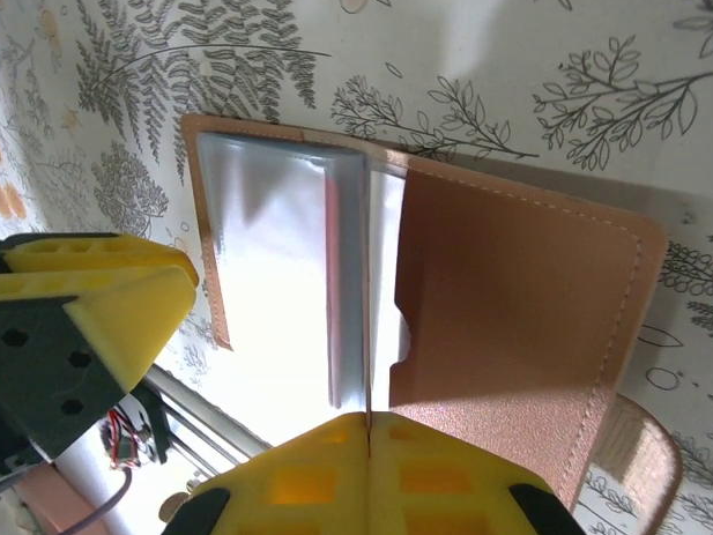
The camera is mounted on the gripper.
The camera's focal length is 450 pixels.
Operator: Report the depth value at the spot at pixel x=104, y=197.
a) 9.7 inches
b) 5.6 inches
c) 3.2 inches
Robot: a
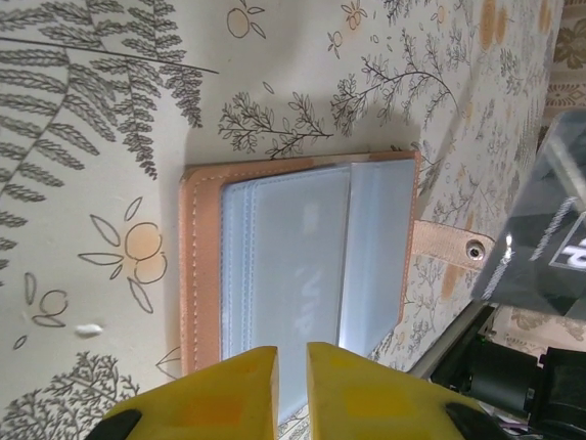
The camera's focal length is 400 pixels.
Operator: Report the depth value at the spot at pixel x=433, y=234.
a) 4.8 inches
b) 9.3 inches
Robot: b
